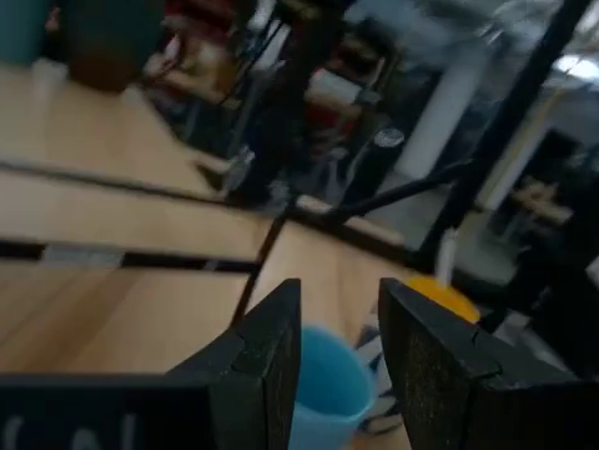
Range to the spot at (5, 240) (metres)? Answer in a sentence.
From the viewpoint of this photo, the spot at (5, 240) is 0.176 metres away.
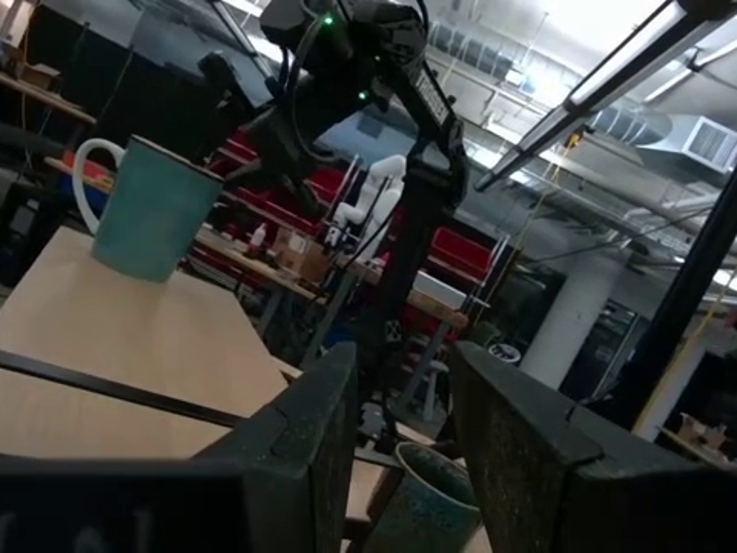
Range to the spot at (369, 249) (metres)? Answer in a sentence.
From the viewpoint of this photo, the spot at (369, 249) is 2.855 metres away.
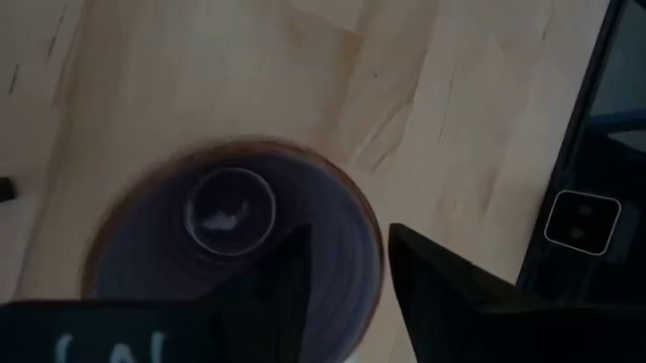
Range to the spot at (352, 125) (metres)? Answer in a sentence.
From the viewpoint of this photo, the spot at (352, 125) is 0.207 metres away.
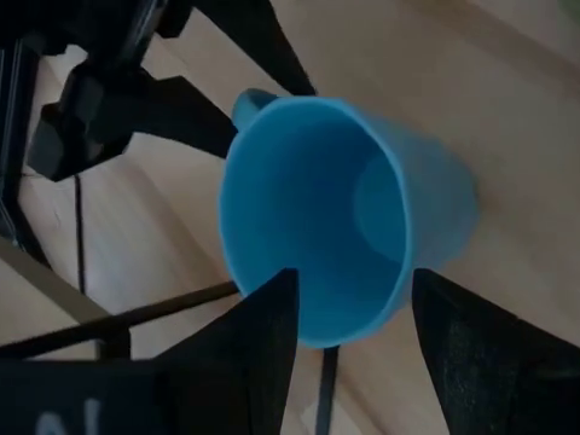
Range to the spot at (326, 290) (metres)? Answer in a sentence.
From the viewpoint of this photo, the spot at (326, 290) is 0.176 metres away.
